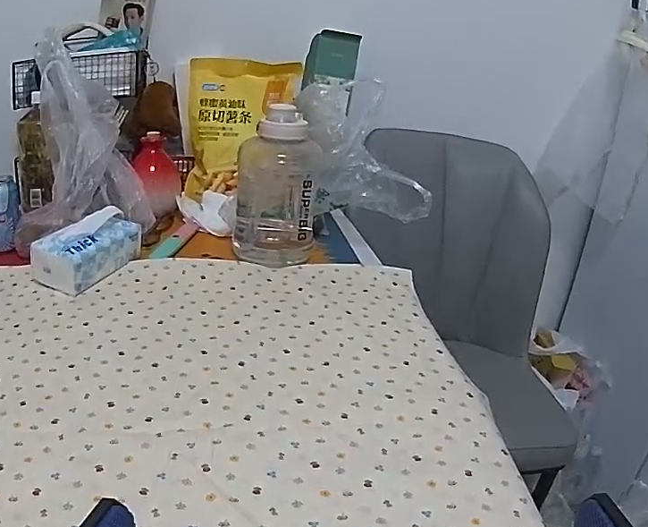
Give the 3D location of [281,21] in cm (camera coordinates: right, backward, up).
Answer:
(-9.4, -110.8, 52.7)

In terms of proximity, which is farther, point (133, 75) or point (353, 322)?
point (133, 75)

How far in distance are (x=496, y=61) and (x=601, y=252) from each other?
0.579 m

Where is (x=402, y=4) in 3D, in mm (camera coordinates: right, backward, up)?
(167, -1132, 588)

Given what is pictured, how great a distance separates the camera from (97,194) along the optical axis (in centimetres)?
81.9

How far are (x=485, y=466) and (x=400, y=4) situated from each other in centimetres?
102.6

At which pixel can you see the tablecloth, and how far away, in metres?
(192, 454), 0.427 metres

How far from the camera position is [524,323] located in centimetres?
121.0

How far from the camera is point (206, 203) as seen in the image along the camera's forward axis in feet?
3.112

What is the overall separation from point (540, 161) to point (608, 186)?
0.623 ft

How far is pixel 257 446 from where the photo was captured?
17.52 inches

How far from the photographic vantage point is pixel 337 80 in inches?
43.65

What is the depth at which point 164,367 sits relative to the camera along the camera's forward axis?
538mm

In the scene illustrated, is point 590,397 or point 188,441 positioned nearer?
point 188,441

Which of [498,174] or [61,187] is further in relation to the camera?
[498,174]

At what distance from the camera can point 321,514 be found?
382mm

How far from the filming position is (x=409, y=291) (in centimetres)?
77.6

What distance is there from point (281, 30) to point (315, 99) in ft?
1.320
